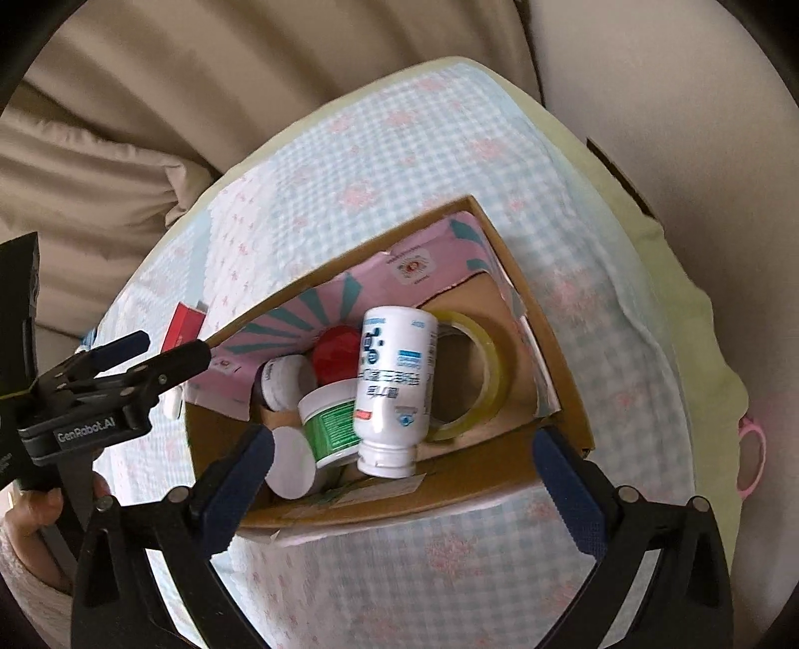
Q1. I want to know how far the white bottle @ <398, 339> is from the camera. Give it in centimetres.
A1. Depth: 17.5 centimetres.

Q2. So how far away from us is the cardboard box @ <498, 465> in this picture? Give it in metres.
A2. That's 0.151 metres.

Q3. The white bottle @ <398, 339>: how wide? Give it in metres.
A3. roughly 0.044 metres

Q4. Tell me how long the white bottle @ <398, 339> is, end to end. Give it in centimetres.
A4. Best guess, 10.1 centimetres.

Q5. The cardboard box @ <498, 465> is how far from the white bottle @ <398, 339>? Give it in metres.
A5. I'd say 0.091 metres.

